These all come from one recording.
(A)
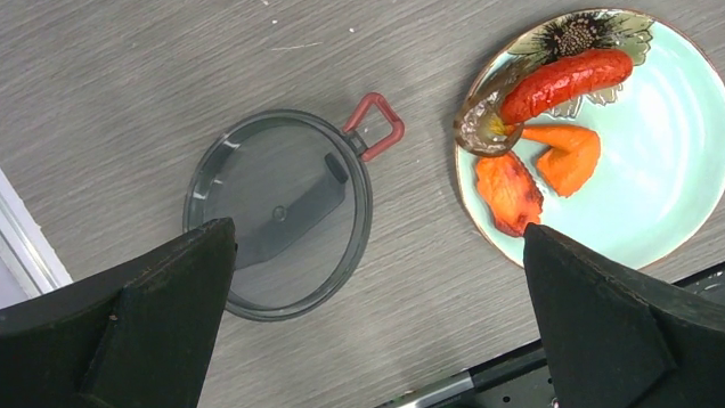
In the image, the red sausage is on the right.
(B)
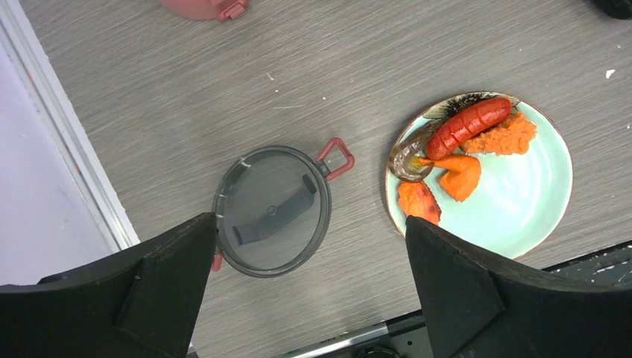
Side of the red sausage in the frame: right.
